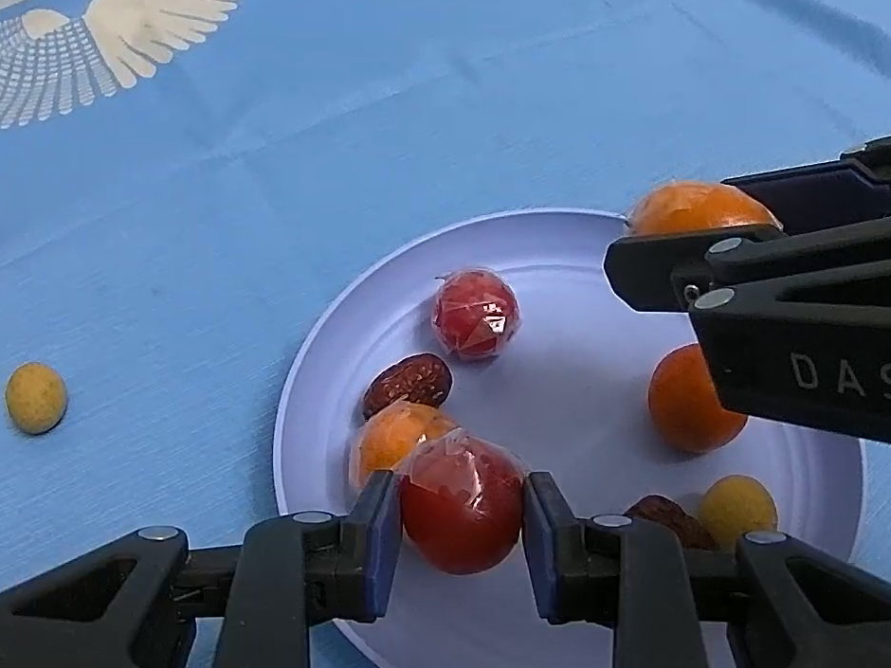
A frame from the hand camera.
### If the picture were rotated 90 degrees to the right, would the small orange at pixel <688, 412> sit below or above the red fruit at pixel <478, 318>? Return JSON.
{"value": "below"}

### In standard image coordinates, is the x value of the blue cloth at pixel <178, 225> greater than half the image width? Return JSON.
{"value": "no"}

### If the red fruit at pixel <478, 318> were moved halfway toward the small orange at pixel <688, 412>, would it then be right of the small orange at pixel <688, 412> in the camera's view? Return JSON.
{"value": "no"}

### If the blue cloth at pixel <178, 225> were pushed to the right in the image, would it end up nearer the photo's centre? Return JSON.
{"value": "yes"}

